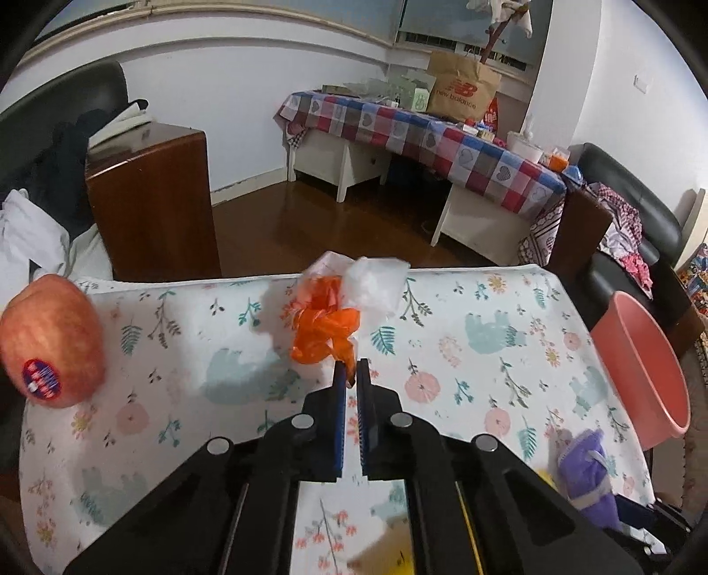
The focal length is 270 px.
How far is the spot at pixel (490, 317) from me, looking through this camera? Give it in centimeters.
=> 20.4 centimeters
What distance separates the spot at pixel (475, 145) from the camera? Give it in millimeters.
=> 775 millimeters
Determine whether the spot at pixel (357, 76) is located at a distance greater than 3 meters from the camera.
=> no
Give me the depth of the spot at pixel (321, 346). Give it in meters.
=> 0.129 meters
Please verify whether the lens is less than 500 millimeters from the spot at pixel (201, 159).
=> yes
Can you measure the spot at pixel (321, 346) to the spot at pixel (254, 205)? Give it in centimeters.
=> 126.5 centimeters
